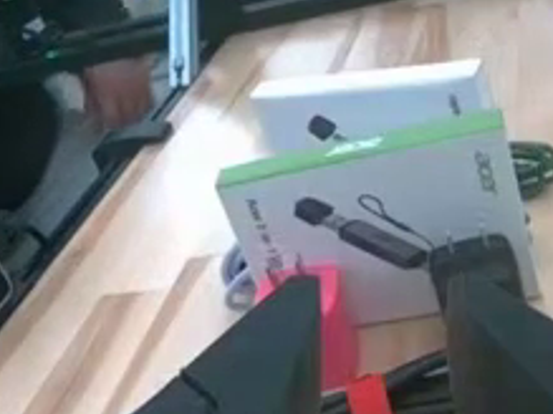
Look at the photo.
<question>Okay, how far behind pixel (16, 352) does pixel (84, 44) sit?</question>
<answer>Close to 43.8 cm.</answer>
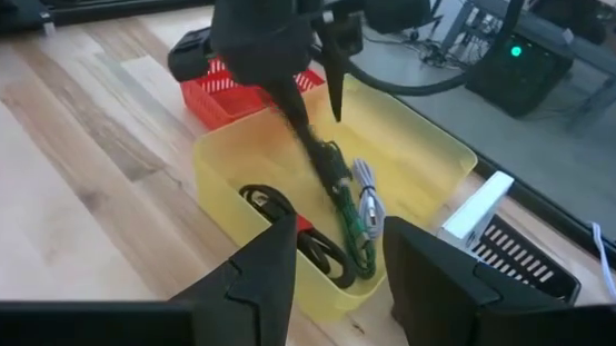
<question>Okay, how far behind pixel (137, 239) does pixel (401, 40) sit?</question>
<answer>Close to 277.2 cm.</answer>
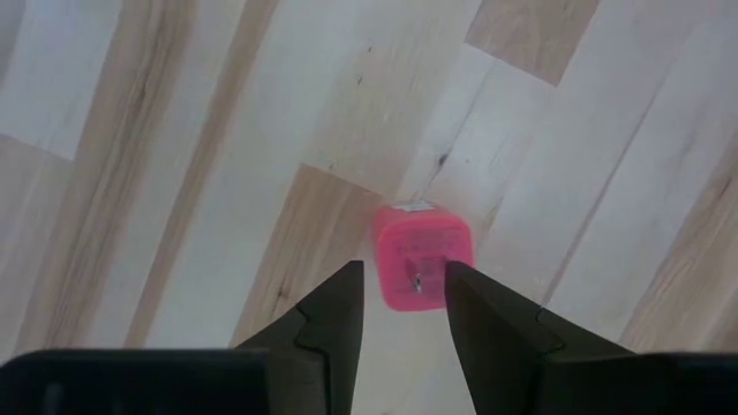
<question>Okay, how far behind pixel (285, 103) does pixel (635, 317) sit?</question>
<answer>Close to 2.6 cm.</answer>
